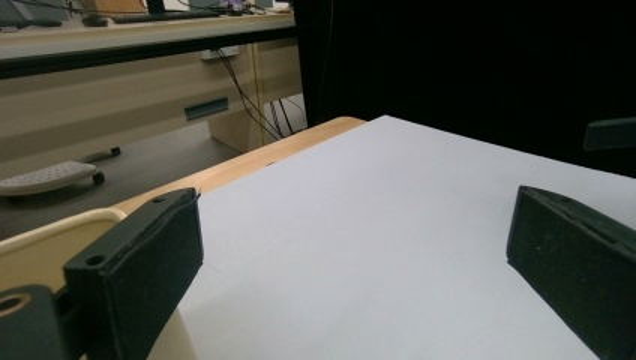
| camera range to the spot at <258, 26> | 124 cm. |
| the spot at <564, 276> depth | 7 cm. |
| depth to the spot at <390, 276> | 28 cm. |
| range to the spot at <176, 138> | 213 cm. |
